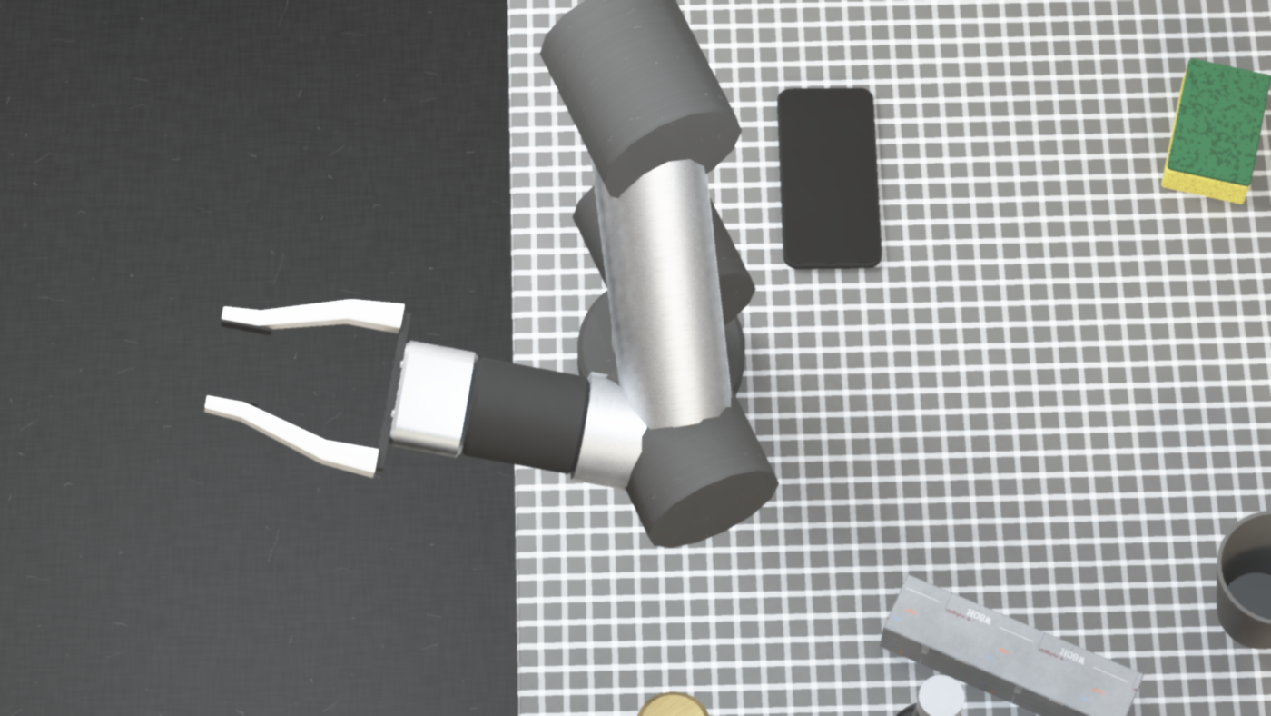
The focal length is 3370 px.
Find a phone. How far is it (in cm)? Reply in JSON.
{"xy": [829, 178], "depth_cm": 264.0}
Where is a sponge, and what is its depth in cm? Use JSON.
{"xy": [1216, 131], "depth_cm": 262.9}
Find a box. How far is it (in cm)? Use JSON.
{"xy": [1004, 655], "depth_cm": 243.7}
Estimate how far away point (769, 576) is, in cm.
250.5
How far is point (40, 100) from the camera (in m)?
3.465
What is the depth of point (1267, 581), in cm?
250.1
